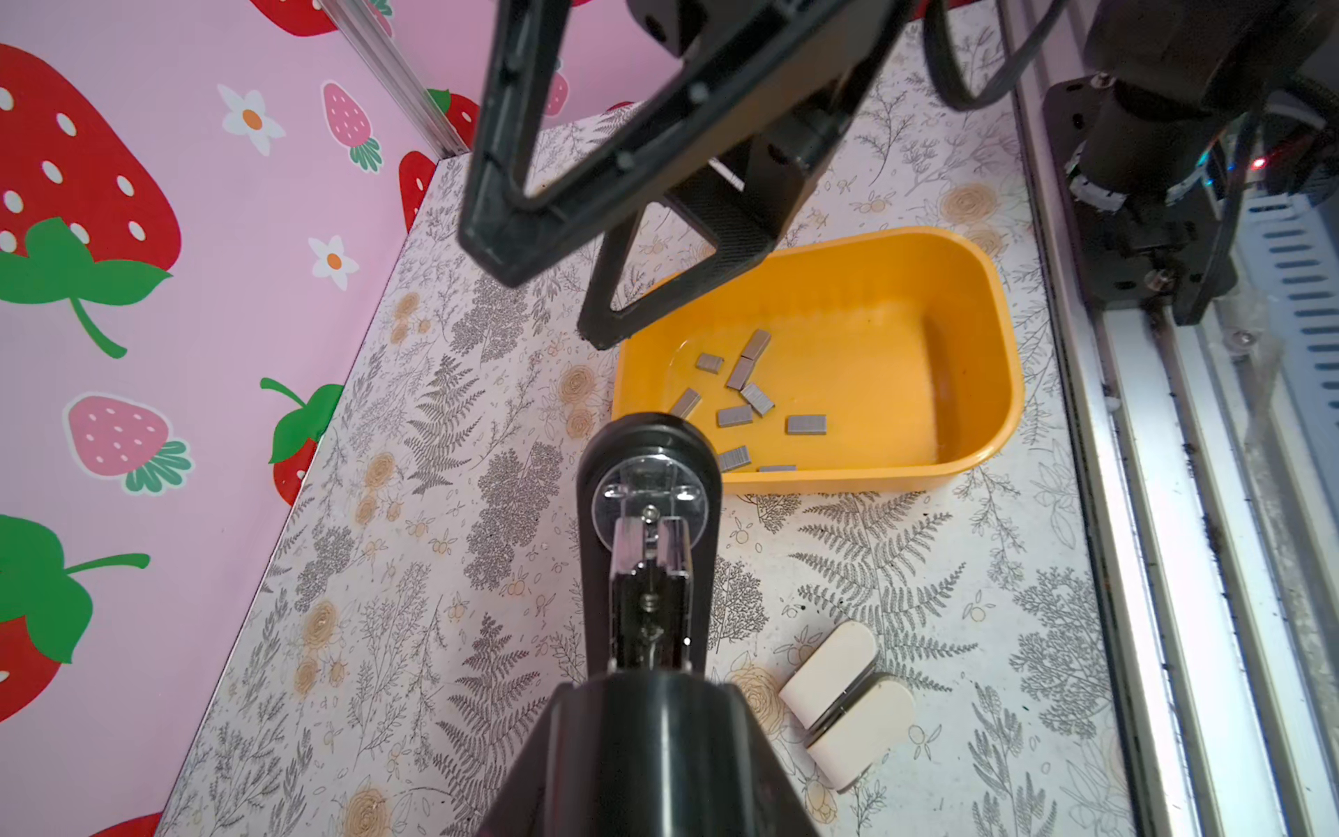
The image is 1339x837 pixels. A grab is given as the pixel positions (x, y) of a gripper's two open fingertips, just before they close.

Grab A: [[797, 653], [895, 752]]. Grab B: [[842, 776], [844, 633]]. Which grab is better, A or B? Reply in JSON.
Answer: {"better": "A", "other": "too_narrow"}

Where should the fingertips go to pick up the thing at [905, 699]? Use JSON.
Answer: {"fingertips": [[798, 642], [900, 762]]}

